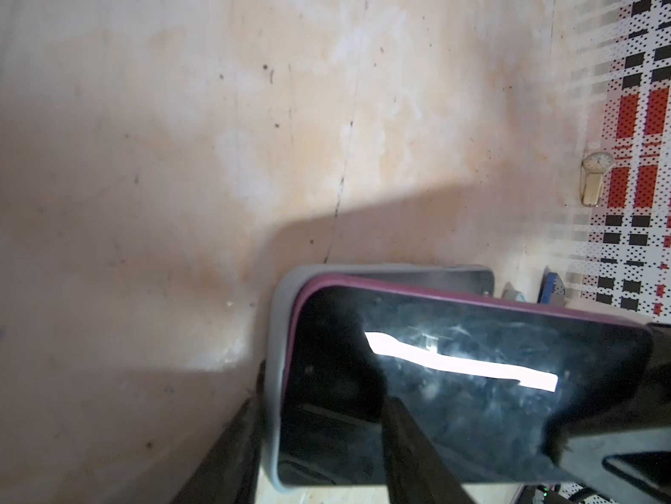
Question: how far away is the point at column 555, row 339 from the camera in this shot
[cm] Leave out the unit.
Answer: 11.1

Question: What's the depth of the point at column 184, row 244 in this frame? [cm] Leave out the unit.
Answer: 7.6

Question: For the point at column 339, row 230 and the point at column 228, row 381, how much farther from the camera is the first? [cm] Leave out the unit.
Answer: 2.3

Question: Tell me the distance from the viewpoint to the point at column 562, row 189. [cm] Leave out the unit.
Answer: 35.7

